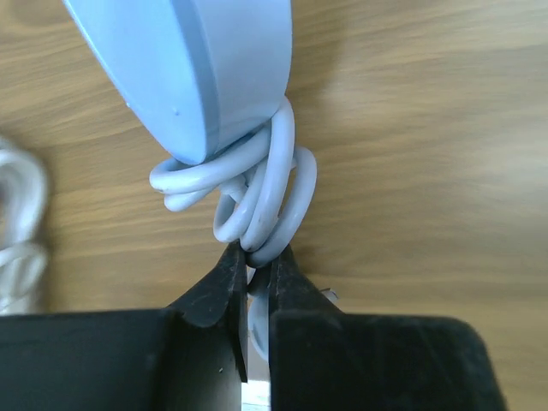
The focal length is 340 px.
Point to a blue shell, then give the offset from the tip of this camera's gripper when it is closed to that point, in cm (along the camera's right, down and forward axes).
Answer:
(197, 68), offset (-1.1, -4.6, -7.8)

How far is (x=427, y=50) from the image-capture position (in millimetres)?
125

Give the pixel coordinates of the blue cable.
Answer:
(274,197)

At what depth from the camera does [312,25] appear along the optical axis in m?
0.130

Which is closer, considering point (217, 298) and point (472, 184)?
point (217, 298)

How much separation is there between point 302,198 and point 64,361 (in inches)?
3.51

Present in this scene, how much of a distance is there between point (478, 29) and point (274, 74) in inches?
3.35

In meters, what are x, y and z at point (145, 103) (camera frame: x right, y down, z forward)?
(-0.038, -0.031, 0.097)

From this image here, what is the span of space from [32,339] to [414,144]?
14.0 cm

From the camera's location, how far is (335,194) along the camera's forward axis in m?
0.156

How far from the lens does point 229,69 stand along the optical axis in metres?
0.075

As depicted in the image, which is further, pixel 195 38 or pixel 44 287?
pixel 44 287

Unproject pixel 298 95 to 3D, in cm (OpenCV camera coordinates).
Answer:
(0.9, -4.8, 14.1)

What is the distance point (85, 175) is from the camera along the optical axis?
18.3cm

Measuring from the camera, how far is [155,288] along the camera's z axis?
20.6 centimetres

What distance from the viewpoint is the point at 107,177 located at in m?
0.180

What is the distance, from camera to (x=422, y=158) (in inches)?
5.54

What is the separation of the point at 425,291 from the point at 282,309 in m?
0.117

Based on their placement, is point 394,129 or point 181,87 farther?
point 394,129
